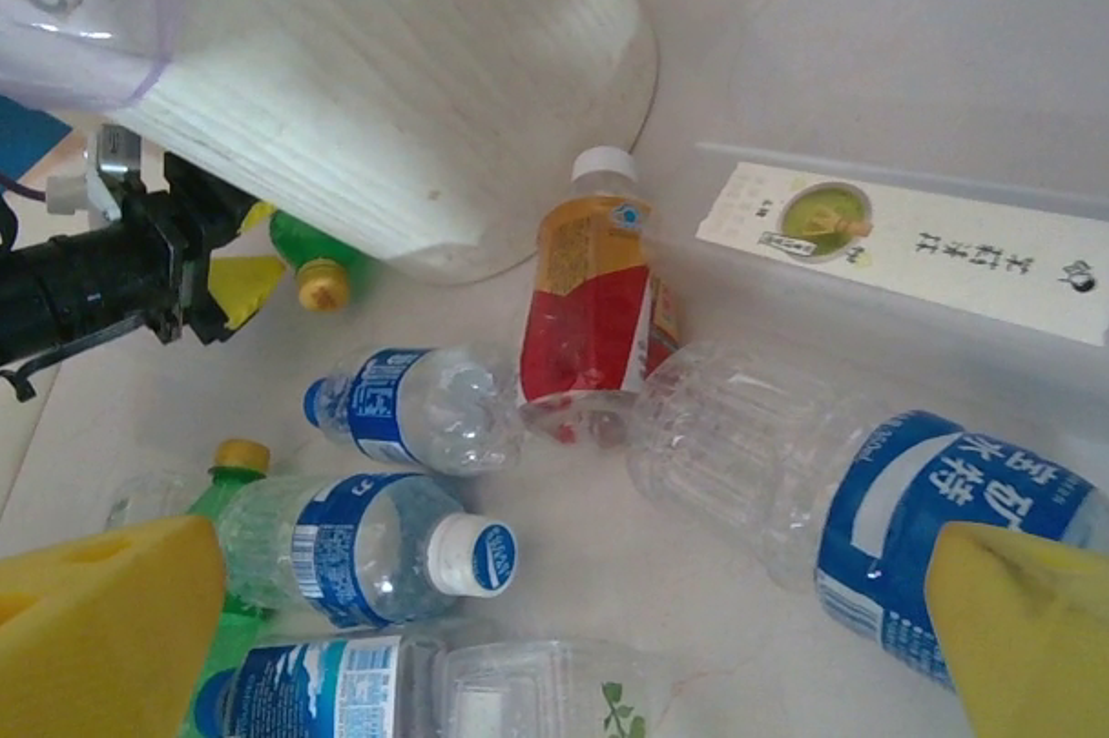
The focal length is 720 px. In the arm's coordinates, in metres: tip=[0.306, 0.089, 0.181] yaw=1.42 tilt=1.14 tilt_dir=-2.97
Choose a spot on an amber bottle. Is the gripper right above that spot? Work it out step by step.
Amber bottle: at (597, 301)
Where the gripper would land: (898, 670)
Gap right in the picture ≈ -0.067 m
Gap up in the picture ≈ 0.123 m
Picture right, in the arm's axes = (cos(yaw), sin(yaw)) = (cos(1.42), sin(1.42)) = (0.150, 0.989)
Picture up, in the arm's axes = (-sin(yaw), cos(yaw)) = (-0.989, 0.150)
Move = gap right × picture right + gap up × picture up = -0.067 × (0.150, 0.989) + 0.123 × (-0.989, 0.150) = (-0.132, -0.048) m
Target = tip + move = (0.306, 0.089) + (-0.132, -0.048) = (0.174, 0.041) m
Length of the move = √((-0.132)² + (-0.048)²) = 0.140 m
Lined up (within 0.02 m)? 0.140 ≥ 0.02, so no
